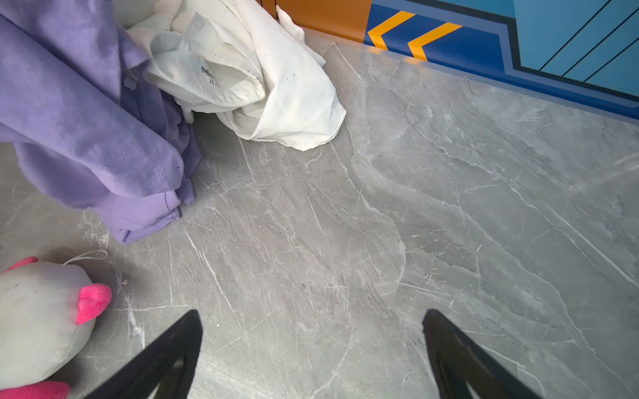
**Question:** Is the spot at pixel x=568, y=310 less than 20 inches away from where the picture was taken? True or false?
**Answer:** True

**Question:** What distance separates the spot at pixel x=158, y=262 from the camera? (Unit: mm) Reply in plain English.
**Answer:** The camera sees the spot at pixel x=158, y=262 at a depth of 304 millimetres.

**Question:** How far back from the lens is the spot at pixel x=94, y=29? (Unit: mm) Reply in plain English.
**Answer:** The estimated depth of the spot at pixel x=94, y=29 from the camera is 167 millimetres.

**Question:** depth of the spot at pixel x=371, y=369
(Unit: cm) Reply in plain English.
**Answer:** The spot at pixel x=371, y=369 sits 25.9 centimetres from the camera.

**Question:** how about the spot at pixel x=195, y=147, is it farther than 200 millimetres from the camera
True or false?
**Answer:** True

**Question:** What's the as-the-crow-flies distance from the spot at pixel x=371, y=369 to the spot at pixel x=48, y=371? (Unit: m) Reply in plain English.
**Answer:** The spot at pixel x=371, y=369 and the spot at pixel x=48, y=371 are 0.335 metres apart.

